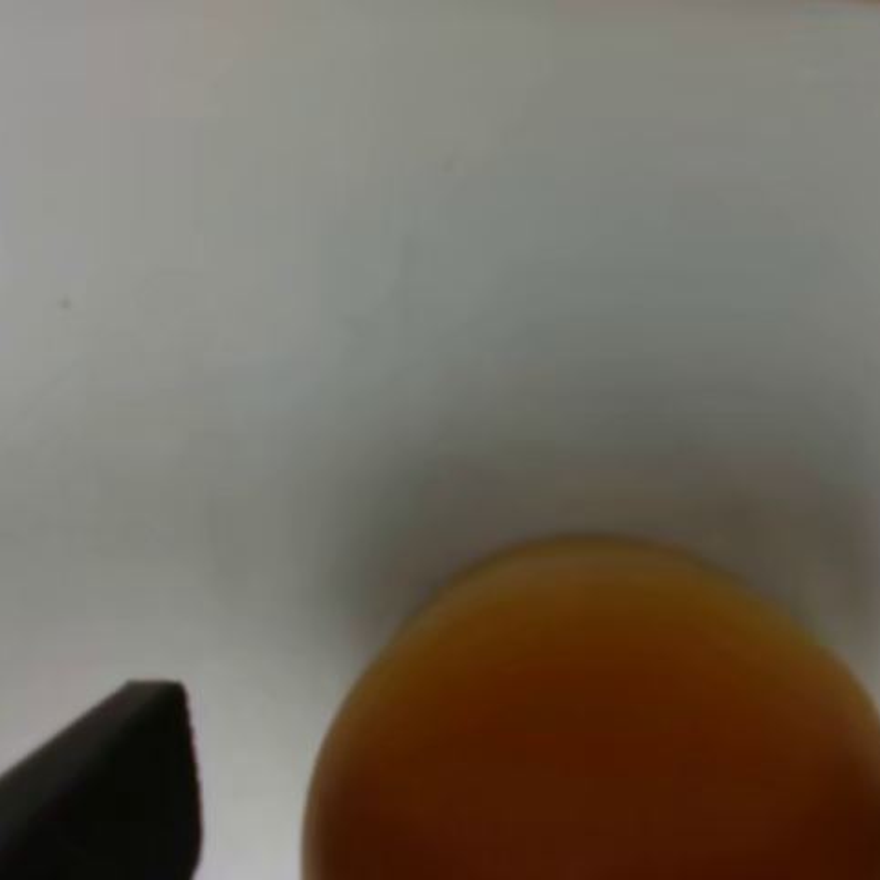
The displacement from the fingertips to the peach at (609, 721) in the end-effector frame is 1 millimetre to the right, 8 millimetres up and 10 millimetres back.
